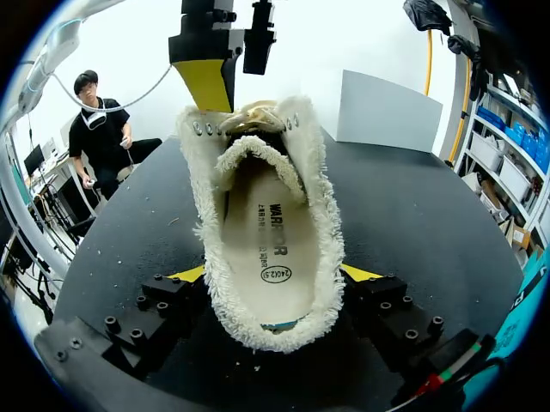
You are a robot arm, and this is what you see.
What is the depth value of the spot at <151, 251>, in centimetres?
13.1 cm
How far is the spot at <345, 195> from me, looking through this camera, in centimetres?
19.1 cm
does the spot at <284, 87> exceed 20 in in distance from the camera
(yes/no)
Yes
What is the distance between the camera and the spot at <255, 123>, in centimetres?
14.7 cm
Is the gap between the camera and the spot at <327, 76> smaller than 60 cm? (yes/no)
Yes
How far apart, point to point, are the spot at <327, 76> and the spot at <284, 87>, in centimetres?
100.6 cm
